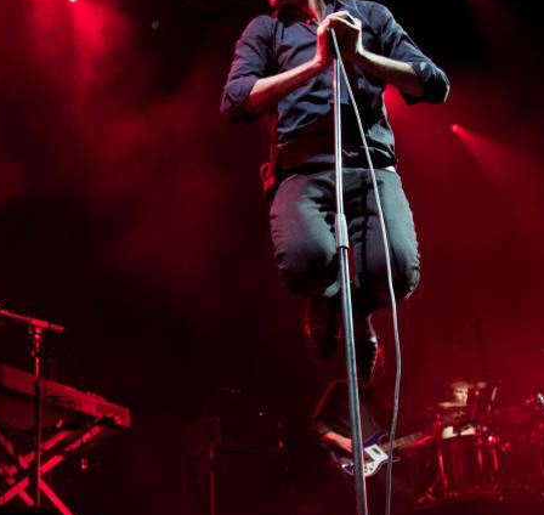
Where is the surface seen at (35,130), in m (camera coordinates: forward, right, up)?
(6.18, -1.96, 1.05)

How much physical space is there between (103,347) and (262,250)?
1.86 metres

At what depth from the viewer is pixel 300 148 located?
2088 mm

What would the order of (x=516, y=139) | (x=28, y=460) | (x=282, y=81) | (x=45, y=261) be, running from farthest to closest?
(x=516, y=139)
(x=45, y=261)
(x=28, y=460)
(x=282, y=81)

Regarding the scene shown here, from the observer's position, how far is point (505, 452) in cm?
646

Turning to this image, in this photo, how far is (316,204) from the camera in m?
2.02

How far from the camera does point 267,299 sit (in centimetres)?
717

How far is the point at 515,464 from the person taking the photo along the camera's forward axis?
651cm

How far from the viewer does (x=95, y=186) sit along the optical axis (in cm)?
643

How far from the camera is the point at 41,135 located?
621cm

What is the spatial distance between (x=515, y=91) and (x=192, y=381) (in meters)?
4.51

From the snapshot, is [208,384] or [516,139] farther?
[516,139]

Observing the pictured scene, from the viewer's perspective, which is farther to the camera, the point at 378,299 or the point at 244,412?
the point at 244,412

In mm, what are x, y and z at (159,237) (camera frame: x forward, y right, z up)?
(6751, -1015, 180)

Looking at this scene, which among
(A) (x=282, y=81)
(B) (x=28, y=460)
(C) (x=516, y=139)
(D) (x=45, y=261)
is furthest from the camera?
(C) (x=516, y=139)

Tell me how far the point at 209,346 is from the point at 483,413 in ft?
7.97

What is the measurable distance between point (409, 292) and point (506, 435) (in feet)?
15.7

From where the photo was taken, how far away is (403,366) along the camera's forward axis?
24.7ft

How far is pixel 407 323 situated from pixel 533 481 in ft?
6.27

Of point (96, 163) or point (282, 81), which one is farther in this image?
point (96, 163)

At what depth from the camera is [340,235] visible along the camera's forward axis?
5.36 feet

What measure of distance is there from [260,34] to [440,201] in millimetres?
6022

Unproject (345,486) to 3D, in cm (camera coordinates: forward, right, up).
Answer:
(540, 53, -165)
